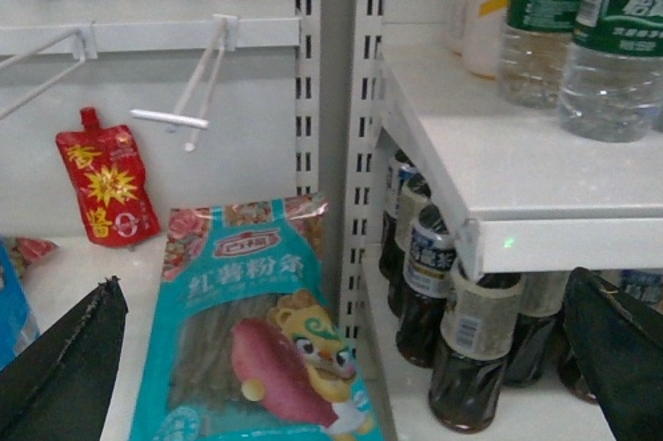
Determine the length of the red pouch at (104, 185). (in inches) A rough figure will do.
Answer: 7 inches
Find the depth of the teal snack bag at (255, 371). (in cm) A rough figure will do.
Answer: 44 centimeters
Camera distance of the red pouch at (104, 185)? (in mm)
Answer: 643 millimeters
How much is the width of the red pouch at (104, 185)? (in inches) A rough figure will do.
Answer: 4 inches
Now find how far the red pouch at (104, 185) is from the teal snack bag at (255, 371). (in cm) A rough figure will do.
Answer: 32 centimeters
